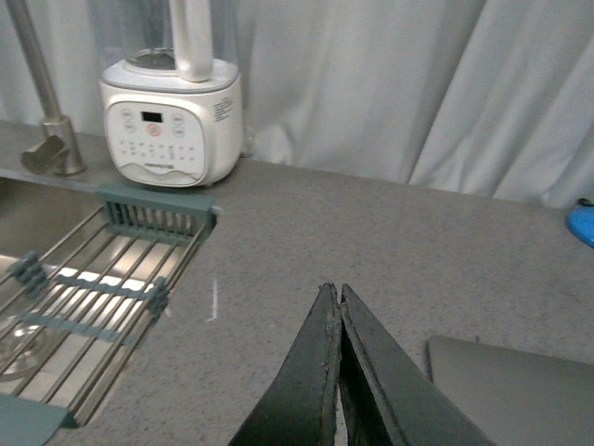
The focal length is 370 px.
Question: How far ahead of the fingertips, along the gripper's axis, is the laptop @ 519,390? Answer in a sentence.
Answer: Along where the gripper points, the separation between its tips and the laptop @ 519,390 is 153 millimeters.

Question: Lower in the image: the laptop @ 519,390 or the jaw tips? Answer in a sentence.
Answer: The laptop @ 519,390 is lower in the image.

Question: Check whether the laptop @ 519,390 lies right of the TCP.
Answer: Yes.

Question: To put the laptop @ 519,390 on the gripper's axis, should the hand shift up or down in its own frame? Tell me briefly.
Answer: Move the gripper down.

